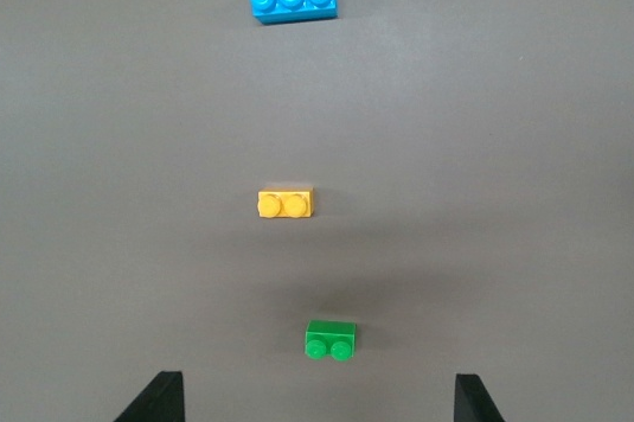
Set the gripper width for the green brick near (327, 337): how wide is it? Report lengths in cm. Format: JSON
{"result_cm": 4.1}
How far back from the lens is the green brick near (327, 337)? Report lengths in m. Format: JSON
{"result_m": 0.584}
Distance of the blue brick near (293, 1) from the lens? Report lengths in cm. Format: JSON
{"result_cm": 50.9}
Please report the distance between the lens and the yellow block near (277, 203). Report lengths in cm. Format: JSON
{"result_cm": 54.9}
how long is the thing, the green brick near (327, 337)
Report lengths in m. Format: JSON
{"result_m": 0.063}
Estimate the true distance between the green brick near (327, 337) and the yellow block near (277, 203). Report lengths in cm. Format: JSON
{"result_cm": 18.3}
